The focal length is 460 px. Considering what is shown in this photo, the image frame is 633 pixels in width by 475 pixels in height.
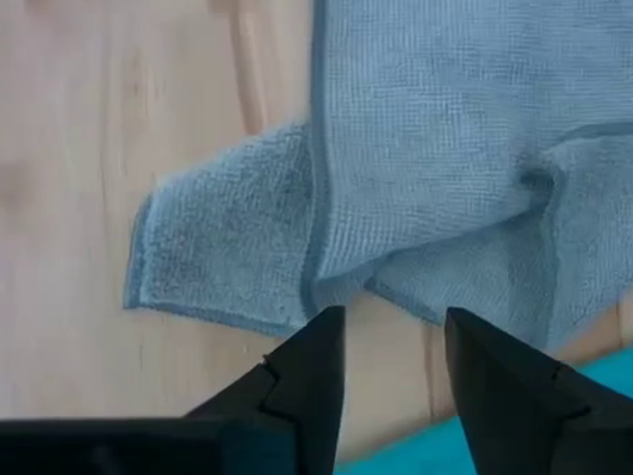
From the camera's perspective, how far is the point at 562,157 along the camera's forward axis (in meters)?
0.152

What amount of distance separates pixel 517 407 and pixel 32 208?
0.582ft

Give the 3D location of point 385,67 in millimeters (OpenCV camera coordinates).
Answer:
(27, -64, 172)

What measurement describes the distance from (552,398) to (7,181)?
0.191 metres

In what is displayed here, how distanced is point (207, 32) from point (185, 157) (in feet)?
0.154

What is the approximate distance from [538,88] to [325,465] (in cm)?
15.9

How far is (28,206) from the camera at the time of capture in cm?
17.6

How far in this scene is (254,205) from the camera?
6.76 inches

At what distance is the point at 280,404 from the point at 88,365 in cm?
14.3

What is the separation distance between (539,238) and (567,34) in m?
0.083

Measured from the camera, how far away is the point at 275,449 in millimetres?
49

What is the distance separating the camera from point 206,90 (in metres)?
0.174

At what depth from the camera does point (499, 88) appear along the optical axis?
0.170m

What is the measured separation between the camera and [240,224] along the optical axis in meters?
0.173

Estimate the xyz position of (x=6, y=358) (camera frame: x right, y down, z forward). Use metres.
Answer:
(-0.115, 0.045, 0.177)

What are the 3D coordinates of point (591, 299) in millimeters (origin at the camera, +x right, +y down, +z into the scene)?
(110, 25, 171)

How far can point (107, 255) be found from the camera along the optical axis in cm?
17.6

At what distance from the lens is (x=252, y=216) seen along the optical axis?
17.3 centimetres
